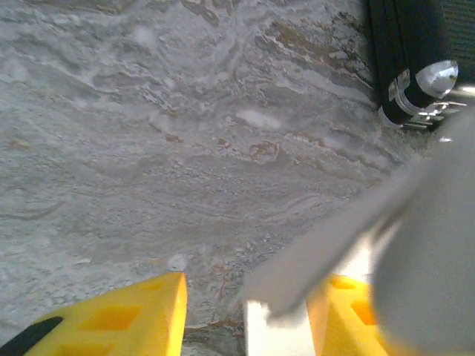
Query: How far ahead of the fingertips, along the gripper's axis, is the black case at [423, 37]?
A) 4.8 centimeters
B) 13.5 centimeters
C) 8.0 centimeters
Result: B
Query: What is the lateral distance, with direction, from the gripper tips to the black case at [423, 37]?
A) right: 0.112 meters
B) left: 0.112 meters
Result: A
